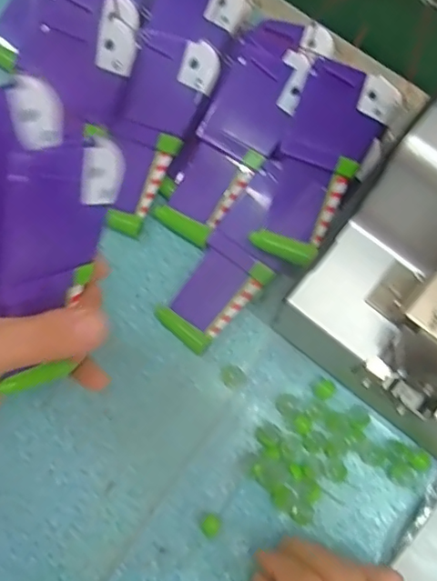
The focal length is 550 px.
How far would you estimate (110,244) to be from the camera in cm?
34.2

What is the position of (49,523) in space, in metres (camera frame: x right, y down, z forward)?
(-0.095, 0.131, 0.310)

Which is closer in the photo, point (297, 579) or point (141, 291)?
point (297, 579)

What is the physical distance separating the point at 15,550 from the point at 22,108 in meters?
0.238

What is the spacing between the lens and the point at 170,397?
323mm

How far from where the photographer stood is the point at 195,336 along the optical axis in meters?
0.323

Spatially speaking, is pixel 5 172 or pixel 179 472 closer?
pixel 5 172

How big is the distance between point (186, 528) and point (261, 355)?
0.106 meters

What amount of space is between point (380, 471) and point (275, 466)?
0.060m

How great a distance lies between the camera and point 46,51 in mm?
313

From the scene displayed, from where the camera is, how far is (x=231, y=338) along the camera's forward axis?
328 mm

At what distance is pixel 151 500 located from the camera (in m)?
0.310

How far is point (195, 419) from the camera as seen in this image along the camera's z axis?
0.320 meters

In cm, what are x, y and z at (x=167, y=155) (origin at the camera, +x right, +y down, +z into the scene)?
(-3.1, -8.2, 33.5)

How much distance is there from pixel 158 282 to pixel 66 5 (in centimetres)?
17.0

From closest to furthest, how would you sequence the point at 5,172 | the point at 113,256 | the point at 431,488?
the point at 5,172, the point at 431,488, the point at 113,256

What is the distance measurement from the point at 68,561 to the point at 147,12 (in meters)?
0.322

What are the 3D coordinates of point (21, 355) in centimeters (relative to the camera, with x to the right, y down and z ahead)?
(-8.4, 2.8, 23.4)

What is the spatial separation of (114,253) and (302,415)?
15.0 cm

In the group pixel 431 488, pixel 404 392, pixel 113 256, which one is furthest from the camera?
pixel 113 256

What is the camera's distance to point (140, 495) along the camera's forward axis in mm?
312

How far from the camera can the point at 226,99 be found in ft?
1.086

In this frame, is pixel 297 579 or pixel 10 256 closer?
pixel 10 256
